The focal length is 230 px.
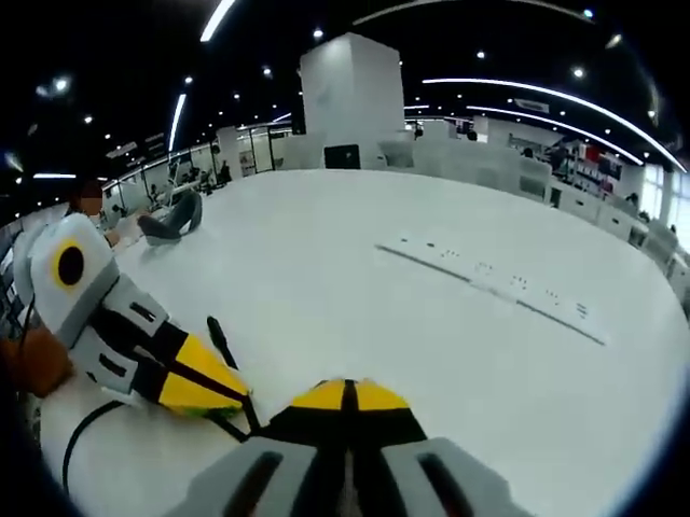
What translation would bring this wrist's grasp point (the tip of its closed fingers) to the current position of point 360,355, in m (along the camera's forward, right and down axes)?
(0.020, -0.003, 0.001)

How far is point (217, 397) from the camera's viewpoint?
9.7 cm

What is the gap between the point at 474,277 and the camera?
0.692ft

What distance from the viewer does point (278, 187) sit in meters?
0.787

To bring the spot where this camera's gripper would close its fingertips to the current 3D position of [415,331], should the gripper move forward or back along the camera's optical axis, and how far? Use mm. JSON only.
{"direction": "forward", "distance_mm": 35}

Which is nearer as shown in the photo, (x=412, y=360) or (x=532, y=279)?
(x=412, y=360)

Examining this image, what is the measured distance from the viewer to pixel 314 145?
127.7 centimetres

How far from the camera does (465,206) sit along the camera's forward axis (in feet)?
1.440

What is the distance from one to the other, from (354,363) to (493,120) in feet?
23.568

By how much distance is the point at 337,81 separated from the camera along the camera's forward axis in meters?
2.033

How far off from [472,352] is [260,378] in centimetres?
14.8

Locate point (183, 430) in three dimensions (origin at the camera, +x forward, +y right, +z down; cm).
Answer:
(9.1, -10.6, 10.2)

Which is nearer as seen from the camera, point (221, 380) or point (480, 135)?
point (221, 380)

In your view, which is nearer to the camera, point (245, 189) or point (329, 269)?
point (329, 269)

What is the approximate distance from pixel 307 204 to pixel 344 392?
0.476m

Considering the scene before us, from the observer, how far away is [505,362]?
0.123m

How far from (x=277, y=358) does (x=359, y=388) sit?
7.5 centimetres

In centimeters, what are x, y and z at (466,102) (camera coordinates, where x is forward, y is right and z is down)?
(406.9, 310.9, -450.2)

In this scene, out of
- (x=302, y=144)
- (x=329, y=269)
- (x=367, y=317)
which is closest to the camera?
(x=367, y=317)

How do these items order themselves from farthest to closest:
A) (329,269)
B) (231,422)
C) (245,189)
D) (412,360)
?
(245,189), (329,269), (412,360), (231,422)

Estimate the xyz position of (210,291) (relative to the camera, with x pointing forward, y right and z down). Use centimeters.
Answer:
(22.7, -15.8, 2.0)

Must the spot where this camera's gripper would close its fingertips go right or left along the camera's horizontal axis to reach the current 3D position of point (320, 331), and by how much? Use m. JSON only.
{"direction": "left", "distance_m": 0.032}

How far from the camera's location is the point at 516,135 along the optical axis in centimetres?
400.4

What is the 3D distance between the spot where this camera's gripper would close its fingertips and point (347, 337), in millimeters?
38

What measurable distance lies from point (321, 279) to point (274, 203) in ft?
1.388

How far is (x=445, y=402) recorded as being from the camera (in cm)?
10.9

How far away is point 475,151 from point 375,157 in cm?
223.0
